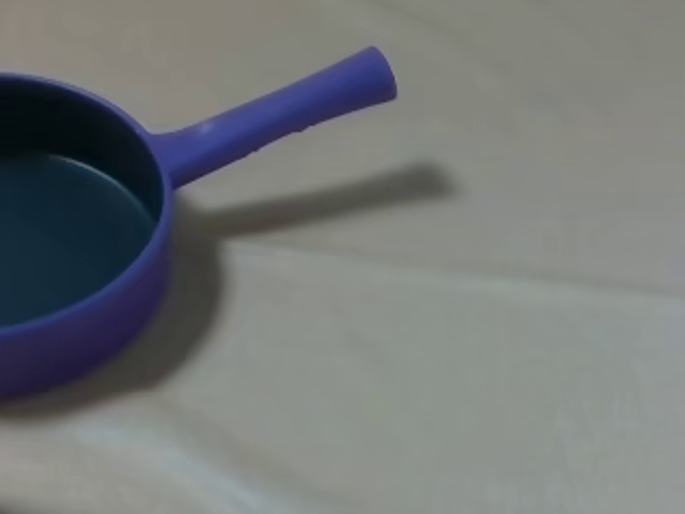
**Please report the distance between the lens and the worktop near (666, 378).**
Roughly 477 mm

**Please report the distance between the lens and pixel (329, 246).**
Roughly 519 mm

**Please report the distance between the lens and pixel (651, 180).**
Roughly 558 mm

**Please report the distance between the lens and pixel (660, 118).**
Roughly 589 mm

